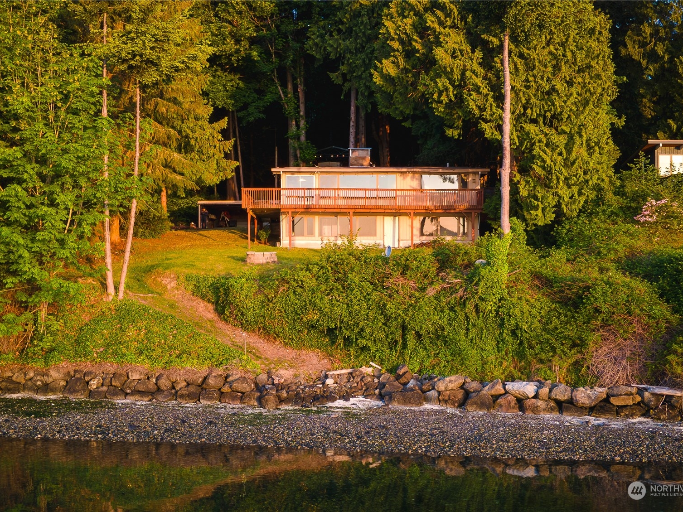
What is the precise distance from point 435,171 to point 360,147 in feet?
27.0

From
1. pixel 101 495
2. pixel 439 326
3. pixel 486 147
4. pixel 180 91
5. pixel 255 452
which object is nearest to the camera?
pixel 101 495

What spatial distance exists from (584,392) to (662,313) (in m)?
3.57

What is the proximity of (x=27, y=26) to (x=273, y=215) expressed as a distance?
17004 millimetres

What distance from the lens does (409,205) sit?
30677 millimetres

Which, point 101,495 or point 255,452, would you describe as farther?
point 255,452

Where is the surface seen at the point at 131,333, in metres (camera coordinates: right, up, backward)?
(-6.73, -2.48, -19.75)

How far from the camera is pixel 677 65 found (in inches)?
1282

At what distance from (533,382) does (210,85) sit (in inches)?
1108

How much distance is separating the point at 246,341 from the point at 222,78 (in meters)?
23.3

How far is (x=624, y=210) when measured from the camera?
86.7 feet

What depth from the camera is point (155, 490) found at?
1176cm

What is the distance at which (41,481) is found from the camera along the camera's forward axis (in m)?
12.2

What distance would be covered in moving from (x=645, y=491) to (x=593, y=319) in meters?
6.98

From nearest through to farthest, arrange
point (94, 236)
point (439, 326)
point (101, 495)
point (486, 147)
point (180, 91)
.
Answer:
1. point (101, 495)
2. point (439, 326)
3. point (94, 236)
4. point (180, 91)
5. point (486, 147)

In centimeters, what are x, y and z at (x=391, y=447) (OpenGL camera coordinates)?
(113, -431, -1390)

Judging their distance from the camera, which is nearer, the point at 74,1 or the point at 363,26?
the point at 74,1

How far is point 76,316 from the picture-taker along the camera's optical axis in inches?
806

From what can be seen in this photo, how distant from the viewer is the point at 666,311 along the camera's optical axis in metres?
17.8

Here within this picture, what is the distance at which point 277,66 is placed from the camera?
40.3 m

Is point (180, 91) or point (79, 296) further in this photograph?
point (180, 91)

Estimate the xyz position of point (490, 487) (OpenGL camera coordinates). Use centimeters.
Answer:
(288, -447, -1198)

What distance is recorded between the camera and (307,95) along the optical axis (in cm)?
4494
